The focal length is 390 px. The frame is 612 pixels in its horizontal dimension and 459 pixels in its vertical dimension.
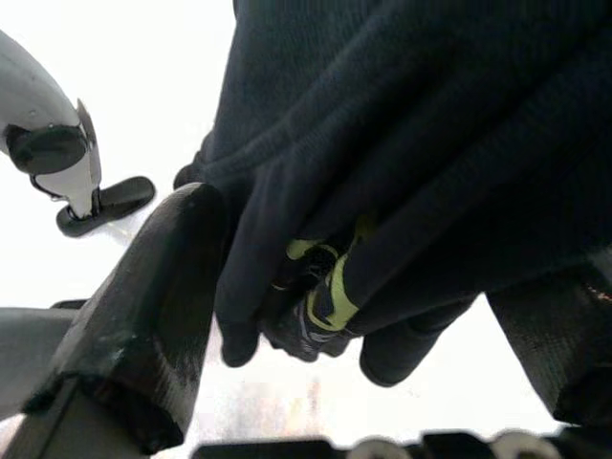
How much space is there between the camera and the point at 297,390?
2.320 ft

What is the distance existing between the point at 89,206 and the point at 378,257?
0.709 m

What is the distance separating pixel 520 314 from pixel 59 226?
790mm

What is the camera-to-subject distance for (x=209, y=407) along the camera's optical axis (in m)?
0.677

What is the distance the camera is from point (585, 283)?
2.58 inches

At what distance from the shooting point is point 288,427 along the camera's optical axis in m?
0.689

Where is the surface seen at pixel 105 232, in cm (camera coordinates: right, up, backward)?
(-37.7, -1.6, -73.2)

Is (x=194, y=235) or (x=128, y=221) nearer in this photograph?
(x=194, y=235)

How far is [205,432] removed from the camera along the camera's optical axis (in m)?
0.666

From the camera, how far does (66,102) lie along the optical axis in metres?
0.395

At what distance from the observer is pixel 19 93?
34.2cm

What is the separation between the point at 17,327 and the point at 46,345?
0.024 meters

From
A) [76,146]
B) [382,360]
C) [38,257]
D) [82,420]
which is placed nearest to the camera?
[82,420]

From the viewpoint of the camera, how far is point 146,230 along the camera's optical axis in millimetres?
74

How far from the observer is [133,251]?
0.228ft

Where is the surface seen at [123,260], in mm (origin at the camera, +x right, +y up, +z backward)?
(-32, -6, -69)

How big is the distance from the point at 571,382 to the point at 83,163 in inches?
20.17

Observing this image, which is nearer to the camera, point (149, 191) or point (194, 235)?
point (194, 235)

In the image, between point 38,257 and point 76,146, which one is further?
point 38,257

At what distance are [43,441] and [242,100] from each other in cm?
7.4

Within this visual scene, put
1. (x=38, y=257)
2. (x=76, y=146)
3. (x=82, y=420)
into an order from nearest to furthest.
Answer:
1. (x=82, y=420)
2. (x=76, y=146)
3. (x=38, y=257)

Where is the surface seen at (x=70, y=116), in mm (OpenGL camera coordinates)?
(-246, 115, -406)

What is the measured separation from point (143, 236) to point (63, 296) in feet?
2.485
